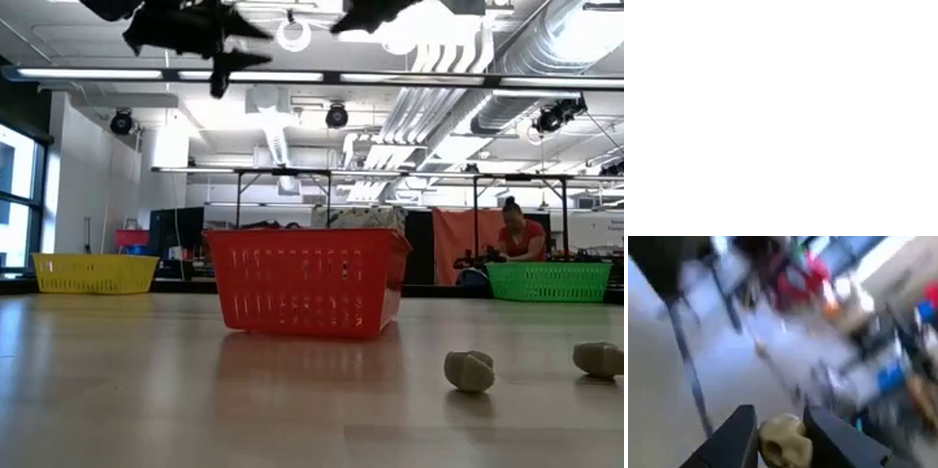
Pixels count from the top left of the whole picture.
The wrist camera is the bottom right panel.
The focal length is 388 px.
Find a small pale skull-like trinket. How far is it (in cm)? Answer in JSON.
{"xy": [783, 449], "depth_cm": 8.9}
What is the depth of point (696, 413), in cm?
218.5
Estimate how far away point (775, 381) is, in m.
3.177
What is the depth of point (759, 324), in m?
3.687
